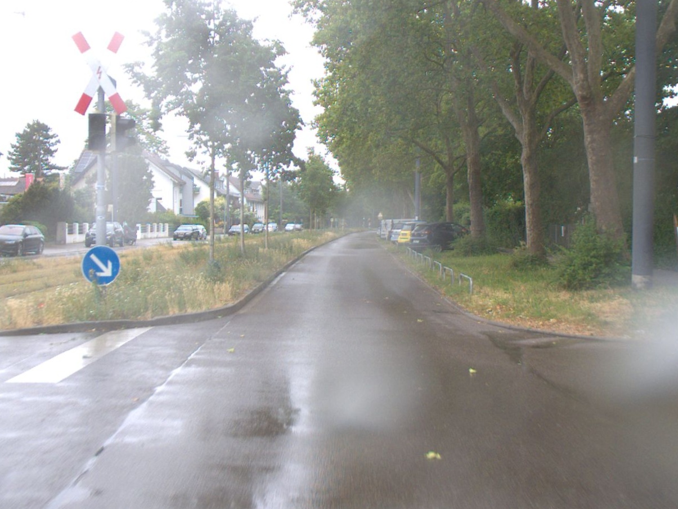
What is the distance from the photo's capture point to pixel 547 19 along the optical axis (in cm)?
2615

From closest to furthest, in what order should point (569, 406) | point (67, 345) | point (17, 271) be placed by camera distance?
point (569, 406)
point (67, 345)
point (17, 271)

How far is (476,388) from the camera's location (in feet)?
29.1

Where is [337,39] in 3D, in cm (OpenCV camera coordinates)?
(-6, -685, 3020)

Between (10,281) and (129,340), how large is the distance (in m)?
11.8

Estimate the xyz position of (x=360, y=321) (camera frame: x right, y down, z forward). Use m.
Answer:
(0.37, 1.06, 15.27)

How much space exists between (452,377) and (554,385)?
3.48ft

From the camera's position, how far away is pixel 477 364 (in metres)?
10.5

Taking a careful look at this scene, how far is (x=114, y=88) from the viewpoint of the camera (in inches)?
554

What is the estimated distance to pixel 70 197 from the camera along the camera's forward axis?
14023 mm

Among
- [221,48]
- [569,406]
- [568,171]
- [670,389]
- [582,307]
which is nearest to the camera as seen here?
[569,406]

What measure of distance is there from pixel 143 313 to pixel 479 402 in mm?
7715

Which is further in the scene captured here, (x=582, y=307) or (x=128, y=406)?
(x=582, y=307)

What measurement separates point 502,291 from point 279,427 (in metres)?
7.60

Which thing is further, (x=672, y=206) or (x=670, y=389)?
(x=672, y=206)

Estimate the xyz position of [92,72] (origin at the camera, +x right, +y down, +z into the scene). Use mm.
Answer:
(-3805, -2681, 14021)

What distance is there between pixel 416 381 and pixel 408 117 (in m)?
30.8

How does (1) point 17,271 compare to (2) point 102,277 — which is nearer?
(2) point 102,277

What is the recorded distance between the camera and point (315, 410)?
7596 mm

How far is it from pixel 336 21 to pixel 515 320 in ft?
56.6

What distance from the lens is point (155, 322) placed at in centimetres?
1399

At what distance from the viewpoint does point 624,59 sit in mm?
29048

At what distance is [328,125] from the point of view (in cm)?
5058
